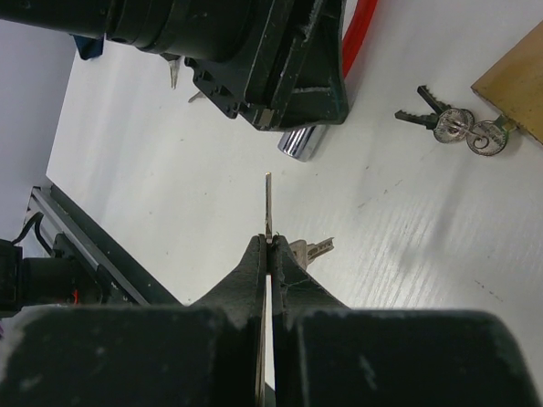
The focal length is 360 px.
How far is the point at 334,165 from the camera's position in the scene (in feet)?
0.808

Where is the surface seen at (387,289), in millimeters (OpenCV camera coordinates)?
(69, 51, 211)

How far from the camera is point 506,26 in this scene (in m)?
0.184

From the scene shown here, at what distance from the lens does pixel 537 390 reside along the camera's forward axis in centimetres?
15.9

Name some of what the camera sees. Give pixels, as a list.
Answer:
- key [268,205]

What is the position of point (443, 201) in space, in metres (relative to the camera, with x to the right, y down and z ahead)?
(0.096, -0.001, 0.196)

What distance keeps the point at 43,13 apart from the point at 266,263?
10.9cm

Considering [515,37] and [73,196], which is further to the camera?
[73,196]

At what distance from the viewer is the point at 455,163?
19.4 centimetres

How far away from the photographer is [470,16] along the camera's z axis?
0.197 metres

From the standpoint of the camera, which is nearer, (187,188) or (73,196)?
(187,188)

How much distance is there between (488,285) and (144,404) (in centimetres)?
19.1

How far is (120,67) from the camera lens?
50.2 centimetres

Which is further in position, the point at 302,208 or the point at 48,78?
the point at 48,78

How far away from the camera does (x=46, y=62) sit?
650mm

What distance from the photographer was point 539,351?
16.1 centimetres

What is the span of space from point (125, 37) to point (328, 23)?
98 millimetres

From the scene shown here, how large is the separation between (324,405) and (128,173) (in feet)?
1.509
